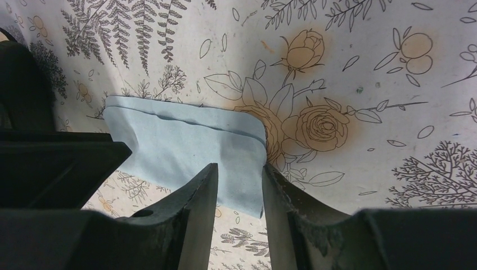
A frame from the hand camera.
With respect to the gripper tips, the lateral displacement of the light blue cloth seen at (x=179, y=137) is 4.3 centimetres to the left.
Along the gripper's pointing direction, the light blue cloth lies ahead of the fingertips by 3.0 centimetres.
